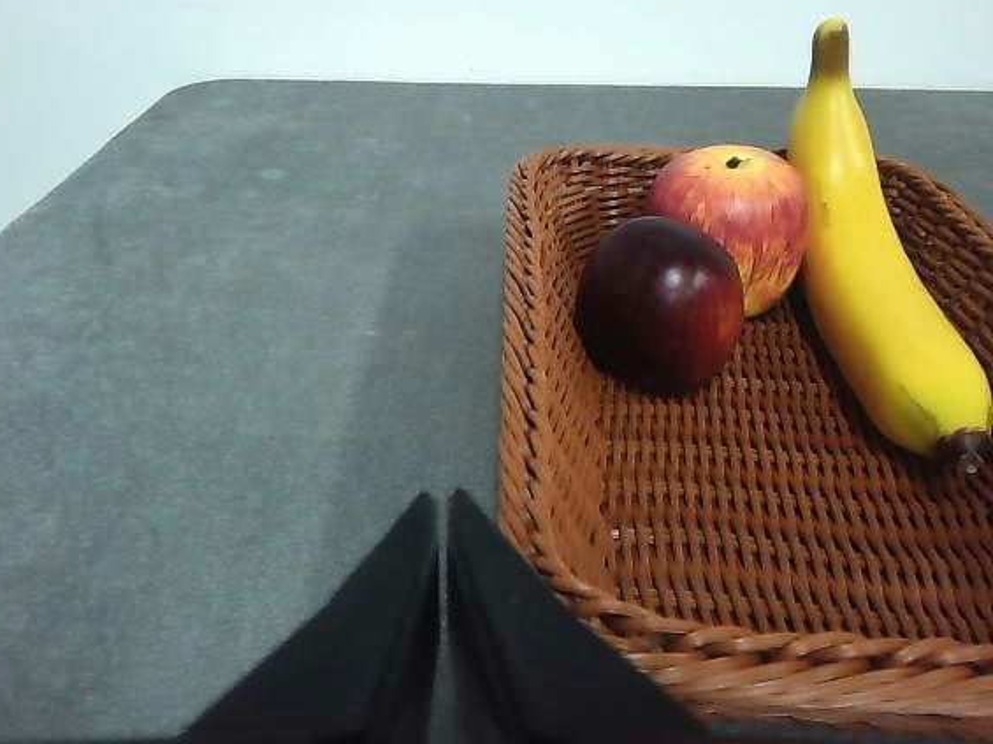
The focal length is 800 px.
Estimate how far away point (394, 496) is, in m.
0.280
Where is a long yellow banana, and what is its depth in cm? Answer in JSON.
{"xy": [870, 269], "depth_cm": 31.9}
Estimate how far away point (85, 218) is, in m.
0.465
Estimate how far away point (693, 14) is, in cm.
65.5
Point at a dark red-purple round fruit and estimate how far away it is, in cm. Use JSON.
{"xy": [659, 301], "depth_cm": 29.0}
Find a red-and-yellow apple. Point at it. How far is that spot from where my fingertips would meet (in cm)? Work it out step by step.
Where the fingertips would meet: at (450, 515), depth ≈ 12.3 cm
Red-and-yellow apple: at (733, 217), depth ≈ 32.5 cm
Forward = object depth - fingertip depth = 32.5 - 12.3 = 20.2 cm
Right of the fingertips ≈ 11.7 cm
Down from the fingertips ≈ -7.3 cm
Total distance = sqrt(forward^2 + right^2 + down^2) = sqrt(20.2^2 + 11.7^2 + (-7.3)^2) = 24.5 cm
